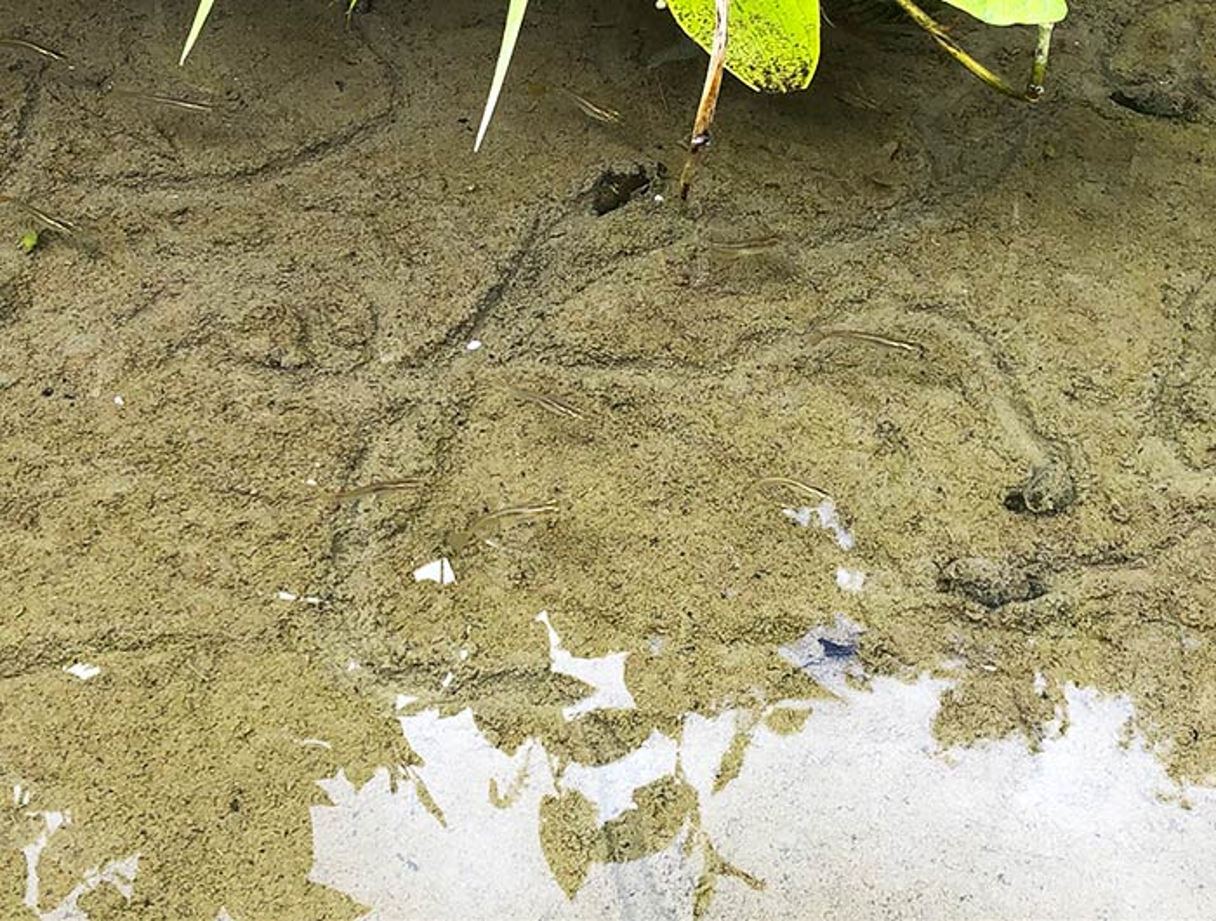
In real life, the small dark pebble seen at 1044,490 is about 3.2 centimeters long.
